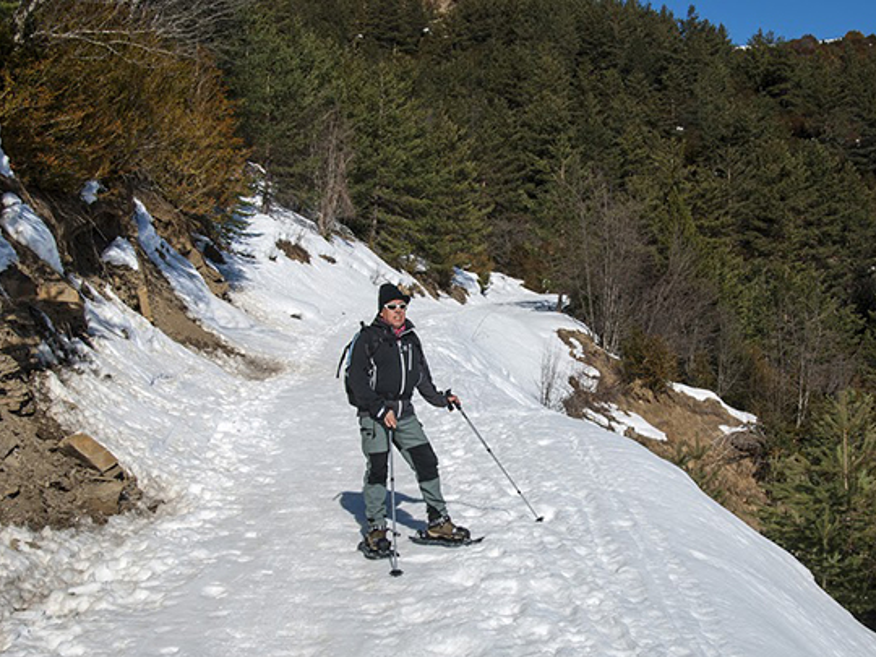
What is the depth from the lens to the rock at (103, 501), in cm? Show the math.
Edge pixels: (81, 500), (121, 499)
Real size parallel to the image plane ≈ 31.6 cm
Size in the image = √((121 - 81)² + (500 - 499)²) = 40 px
Focal length ≈ 680 px
Depth = focal length · real size / size in the image = 680 · 31.6 / 40 = 537.2 cm
